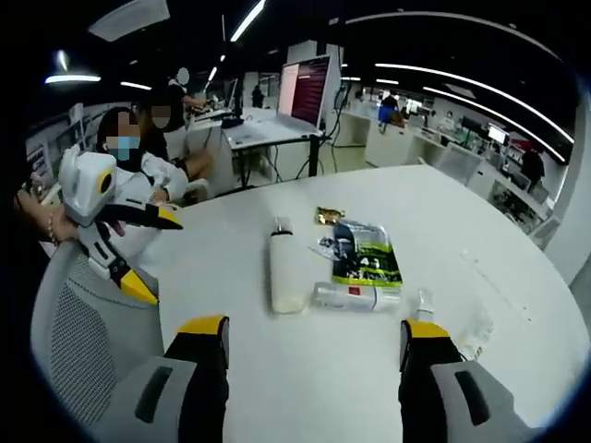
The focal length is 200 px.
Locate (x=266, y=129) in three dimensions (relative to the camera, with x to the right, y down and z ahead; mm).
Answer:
(-127, -315, 543)

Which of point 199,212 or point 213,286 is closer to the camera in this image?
point 213,286

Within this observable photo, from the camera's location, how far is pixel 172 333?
191 millimetres

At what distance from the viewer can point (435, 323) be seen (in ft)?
0.74

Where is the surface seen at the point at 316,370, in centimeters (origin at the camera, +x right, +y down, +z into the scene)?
(1.1, 16.3, 18.3)

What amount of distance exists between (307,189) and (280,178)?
1556 mm

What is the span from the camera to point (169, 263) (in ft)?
0.94

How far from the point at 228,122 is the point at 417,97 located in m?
5.64

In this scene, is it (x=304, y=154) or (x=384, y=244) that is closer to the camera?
(x=384, y=244)

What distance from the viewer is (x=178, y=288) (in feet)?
0.82

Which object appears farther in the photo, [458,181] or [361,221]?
[458,181]

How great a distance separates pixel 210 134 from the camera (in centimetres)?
137.3

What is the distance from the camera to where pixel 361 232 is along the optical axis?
1.241 feet

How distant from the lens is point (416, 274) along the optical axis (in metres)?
0.30

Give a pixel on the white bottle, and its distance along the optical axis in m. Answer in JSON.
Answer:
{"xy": [284, 273], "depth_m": 0.247}

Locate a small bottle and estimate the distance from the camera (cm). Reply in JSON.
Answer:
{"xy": [423, 304], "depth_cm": 22.5}

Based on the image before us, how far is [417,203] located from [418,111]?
5.50 meters

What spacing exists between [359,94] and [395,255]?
550.3 cm

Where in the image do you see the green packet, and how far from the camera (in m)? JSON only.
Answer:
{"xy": [365, 255], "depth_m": 0.328}

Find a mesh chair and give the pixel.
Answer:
(78,341)

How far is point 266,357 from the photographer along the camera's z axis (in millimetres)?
192
